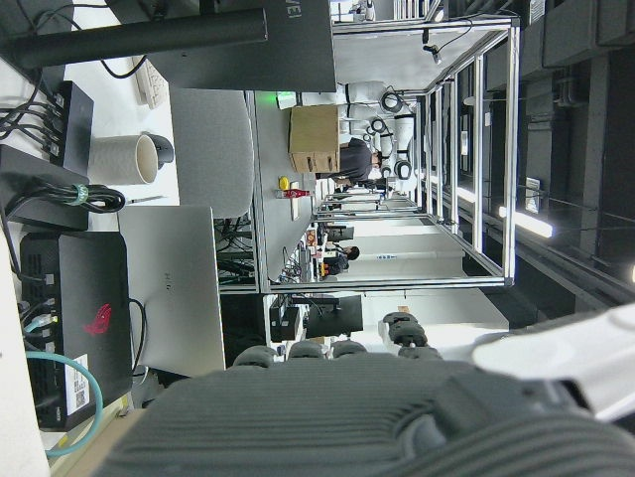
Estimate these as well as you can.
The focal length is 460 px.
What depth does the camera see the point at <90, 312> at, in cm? Close to 70.4 cm.
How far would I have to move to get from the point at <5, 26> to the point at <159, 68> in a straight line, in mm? Best guess: 258 mm.
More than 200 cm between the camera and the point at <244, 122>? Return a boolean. false
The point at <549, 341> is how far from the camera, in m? It's about 0.128 m away.
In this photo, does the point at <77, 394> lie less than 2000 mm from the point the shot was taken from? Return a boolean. true
